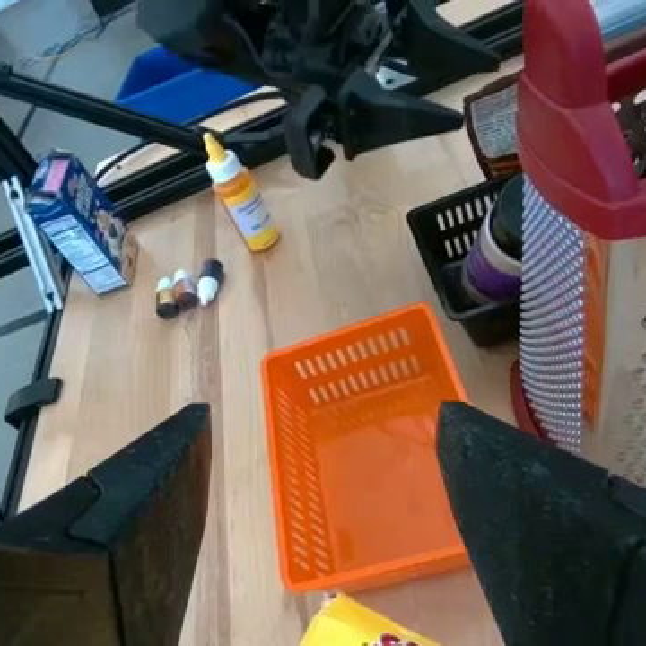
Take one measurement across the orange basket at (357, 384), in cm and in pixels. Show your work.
Real size ~ 15.0 cm
Edges: (358, 323), (380, 584)
Apparent size = sqrt((380 - 358)**2 + (584 - 323)**2) = 262 px
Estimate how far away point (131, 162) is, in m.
0.76
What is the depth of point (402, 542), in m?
0.32
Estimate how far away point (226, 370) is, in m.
0.47
